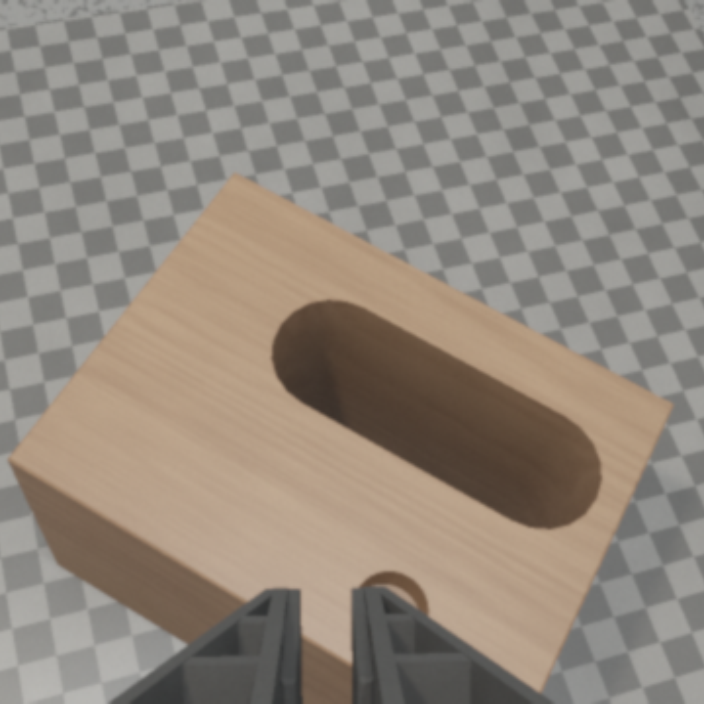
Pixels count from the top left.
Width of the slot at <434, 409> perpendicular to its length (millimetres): 27
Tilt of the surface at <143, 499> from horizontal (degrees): 0
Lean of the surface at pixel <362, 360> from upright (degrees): 0
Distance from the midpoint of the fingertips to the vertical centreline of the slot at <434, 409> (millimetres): 73
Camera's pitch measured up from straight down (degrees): 28
